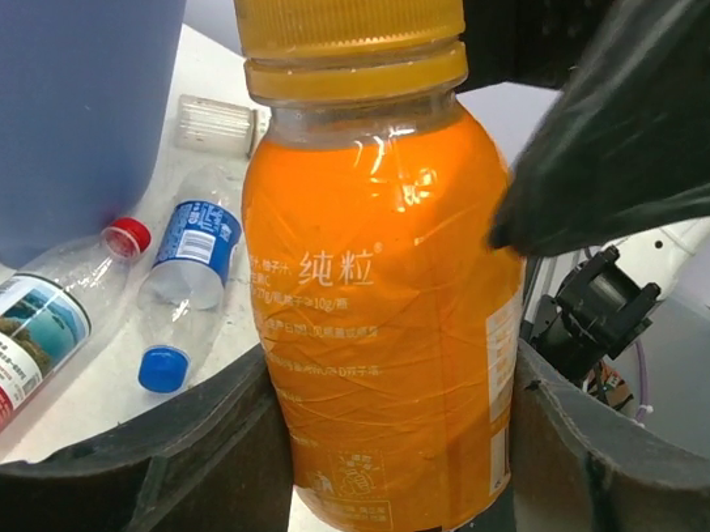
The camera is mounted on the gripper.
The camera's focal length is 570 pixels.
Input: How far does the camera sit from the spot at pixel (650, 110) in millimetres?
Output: The depth is 71mm.
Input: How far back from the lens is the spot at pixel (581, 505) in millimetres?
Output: I'd say 67mm.
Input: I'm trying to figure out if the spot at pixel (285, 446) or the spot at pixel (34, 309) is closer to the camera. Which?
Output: the spot at pixel (285, 446)
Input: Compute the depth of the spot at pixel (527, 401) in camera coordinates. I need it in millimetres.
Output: Its depth is about 103mm.
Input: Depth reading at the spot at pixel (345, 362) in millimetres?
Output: About 100mm.
